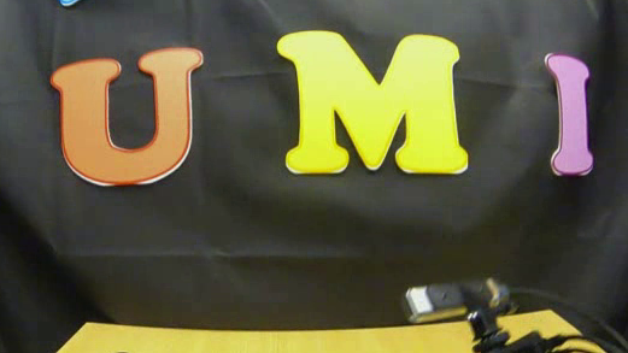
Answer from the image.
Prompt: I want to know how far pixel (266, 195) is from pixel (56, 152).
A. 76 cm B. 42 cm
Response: B

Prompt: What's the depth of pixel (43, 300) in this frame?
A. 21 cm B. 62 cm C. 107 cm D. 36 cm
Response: B

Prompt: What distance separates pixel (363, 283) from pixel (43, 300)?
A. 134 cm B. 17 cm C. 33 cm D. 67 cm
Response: D

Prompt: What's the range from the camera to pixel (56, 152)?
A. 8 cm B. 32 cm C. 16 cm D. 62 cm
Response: D

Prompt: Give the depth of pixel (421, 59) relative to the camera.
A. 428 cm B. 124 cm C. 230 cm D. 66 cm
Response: D

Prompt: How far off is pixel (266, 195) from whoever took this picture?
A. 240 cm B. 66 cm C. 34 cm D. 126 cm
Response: B

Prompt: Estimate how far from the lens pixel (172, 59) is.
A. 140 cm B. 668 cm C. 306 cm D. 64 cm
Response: D

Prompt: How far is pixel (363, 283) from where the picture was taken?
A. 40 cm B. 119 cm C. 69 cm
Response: C

